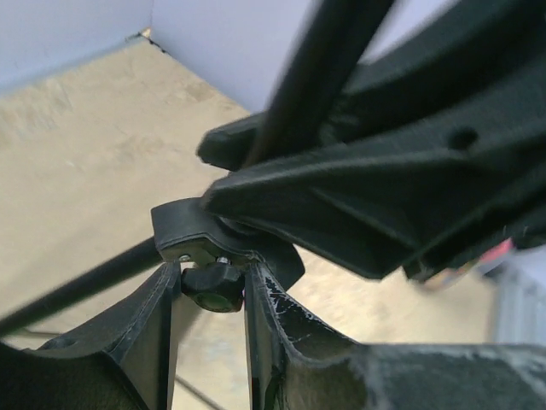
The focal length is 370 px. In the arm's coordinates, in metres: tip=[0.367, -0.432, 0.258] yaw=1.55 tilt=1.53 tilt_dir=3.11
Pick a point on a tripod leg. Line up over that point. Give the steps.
Tripod leg: pixel (140, 258)
Where the gripper would land: (153, 403)
Gap right in the picture ≈ -0.030 m
Gap up in the picture ≈ 0.010 m
Picture right, in the arm's axes = (cos(yaw), sin(yaw)) = (cos(1.55), sin(1.55)) = (0.021, 1.000)
Picture up, in the arm's axes = (-sin(yaw), cos(yaw)) = (-1.000, 0.021)
Move = gap right * picture right + gap up * picture up = -0.030 * (0.021, 1.000) + 0.010 * (-1.000, 0.021) = (-0.011, -0.030) m
New position = tip + move = (0.367, -0.432) + (-0.011, -0.030) = (0.356, -0.462) m
Distance to move = sqrt((-0.011)^2 + (-0.030)^2) = 0.032 m
Lined up already (within 0.02 m)? 0.032 >= 0.02, so no
